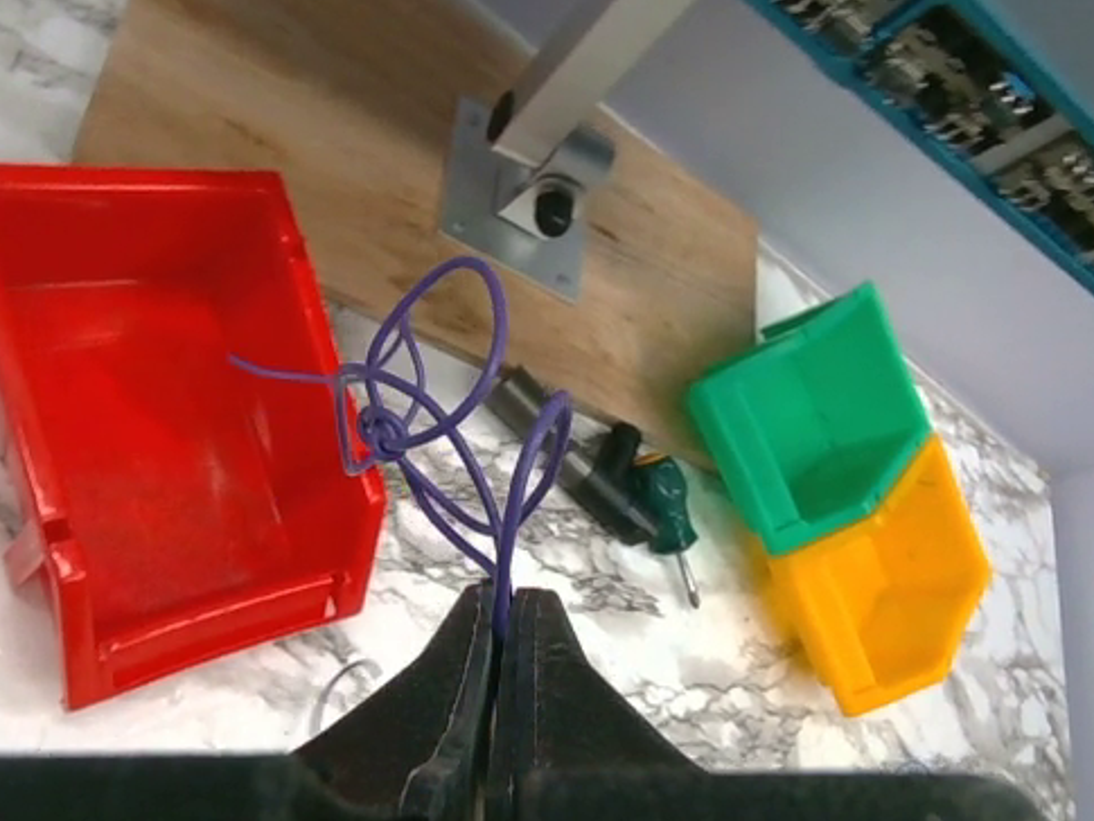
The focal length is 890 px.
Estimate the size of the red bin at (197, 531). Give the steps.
Physical size ≈ 18.0 cm
Opposite edges: (77, 168), (236, 648)
Size in the image = sqrt((236 - 77)^2 + (648 - 168)^2) = 506 px
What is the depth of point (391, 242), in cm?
46.0
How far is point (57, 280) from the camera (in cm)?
35.3
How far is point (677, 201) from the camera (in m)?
0.63
